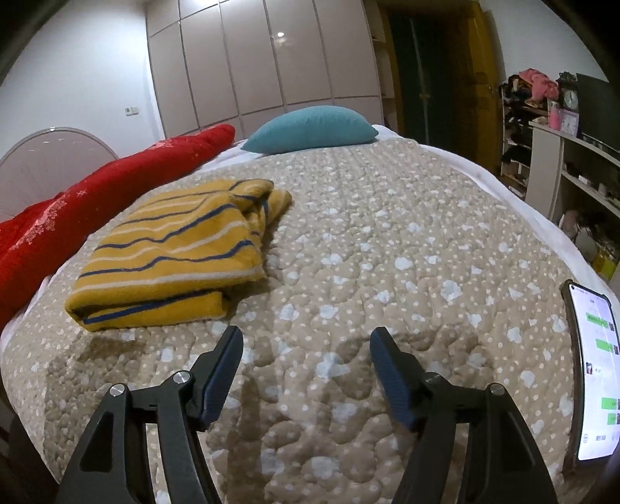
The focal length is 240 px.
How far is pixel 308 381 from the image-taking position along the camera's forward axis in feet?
0.388

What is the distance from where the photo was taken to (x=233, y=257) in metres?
0.162

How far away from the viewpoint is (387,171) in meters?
0.367

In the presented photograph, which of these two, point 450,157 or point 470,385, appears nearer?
point 470,385

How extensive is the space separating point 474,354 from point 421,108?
330.5 cm

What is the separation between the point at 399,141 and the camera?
1.780ft

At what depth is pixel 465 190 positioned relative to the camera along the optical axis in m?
0.269

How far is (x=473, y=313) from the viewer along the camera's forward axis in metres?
0.127

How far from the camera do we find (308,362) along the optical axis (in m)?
0.127

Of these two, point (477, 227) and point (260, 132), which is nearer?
point (477, 227)

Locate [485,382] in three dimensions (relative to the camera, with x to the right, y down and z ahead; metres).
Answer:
(0.097, 0.062, 0.090)

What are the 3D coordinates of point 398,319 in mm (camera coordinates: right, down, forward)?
(58, 33, 140)

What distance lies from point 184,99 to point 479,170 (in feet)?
8.149

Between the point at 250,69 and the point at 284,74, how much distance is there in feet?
1.039

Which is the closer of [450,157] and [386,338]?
[386,338]

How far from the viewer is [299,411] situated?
105 millimetres

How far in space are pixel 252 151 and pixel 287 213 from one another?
1.780 ft

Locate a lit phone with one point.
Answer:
(593, 372)
